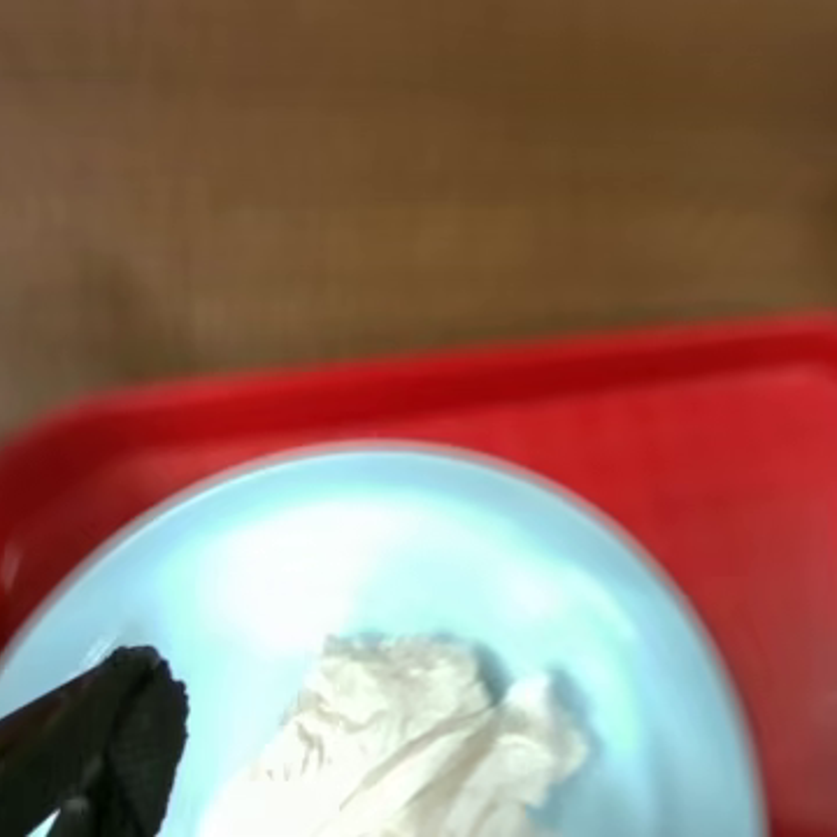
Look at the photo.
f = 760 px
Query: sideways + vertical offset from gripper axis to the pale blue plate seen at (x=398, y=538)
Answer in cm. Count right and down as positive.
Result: -3.4, 4.8
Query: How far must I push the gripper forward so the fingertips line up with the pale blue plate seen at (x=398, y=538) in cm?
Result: 10.1
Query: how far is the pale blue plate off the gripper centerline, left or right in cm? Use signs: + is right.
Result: -3.4
